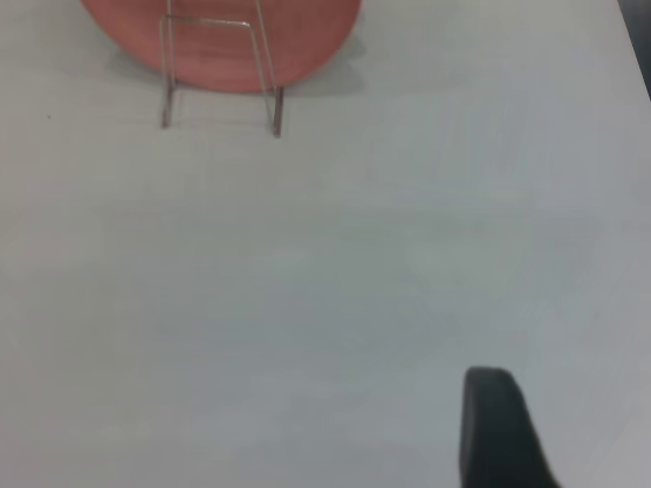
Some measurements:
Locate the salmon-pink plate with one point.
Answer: (x=303, y=15)
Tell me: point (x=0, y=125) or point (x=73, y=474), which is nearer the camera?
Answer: point (x=73, y=474)
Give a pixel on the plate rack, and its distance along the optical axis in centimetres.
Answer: (x=211, y=21), 54.8 centimetres
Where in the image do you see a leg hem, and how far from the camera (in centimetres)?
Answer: Not visible
